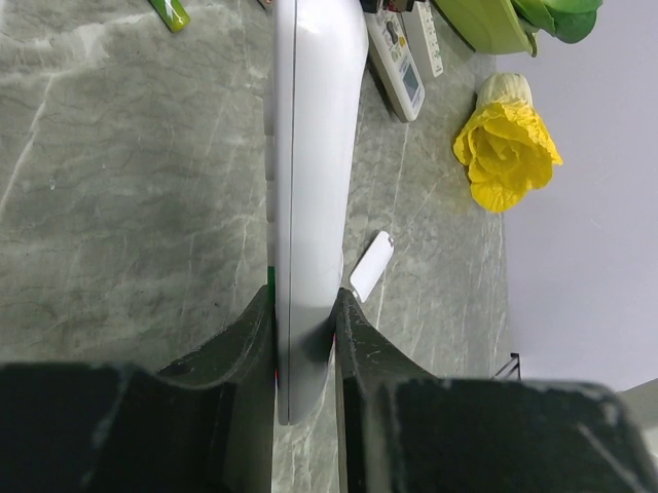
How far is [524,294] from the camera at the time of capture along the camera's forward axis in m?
0.746

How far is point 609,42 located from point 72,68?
0.835 metres

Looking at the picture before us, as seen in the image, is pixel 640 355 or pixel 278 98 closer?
pixel 278 98

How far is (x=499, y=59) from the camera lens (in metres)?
0.775

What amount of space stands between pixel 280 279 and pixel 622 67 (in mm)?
821

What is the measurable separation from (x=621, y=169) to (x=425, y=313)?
19.98 inches

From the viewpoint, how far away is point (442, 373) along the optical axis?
1.443ft

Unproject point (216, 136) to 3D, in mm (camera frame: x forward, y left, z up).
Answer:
(204, 56, 57)

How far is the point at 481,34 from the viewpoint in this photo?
1.778 feet

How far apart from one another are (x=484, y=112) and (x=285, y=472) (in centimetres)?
47.1

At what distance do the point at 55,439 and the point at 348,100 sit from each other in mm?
69

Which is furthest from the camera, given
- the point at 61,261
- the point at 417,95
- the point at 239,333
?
the point at 417,95

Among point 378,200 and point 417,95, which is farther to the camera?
point 417,95

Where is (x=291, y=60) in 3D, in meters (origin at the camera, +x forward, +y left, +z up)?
(0.072, 0.006, 0.034)

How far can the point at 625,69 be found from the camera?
0.666 m

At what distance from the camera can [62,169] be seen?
14.5cm

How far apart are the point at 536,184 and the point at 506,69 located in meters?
0.355

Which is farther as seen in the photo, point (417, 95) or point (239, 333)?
point (417, 95)

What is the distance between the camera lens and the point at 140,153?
0.557 feet

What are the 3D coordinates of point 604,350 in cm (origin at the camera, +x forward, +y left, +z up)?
(67.5, -46.9, -17.3)

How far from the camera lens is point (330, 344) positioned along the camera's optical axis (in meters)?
0.122

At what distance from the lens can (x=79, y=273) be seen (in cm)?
14.8

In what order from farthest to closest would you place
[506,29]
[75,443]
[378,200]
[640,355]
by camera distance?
[640,355]
[506,29]
[378,200]
[75,443]
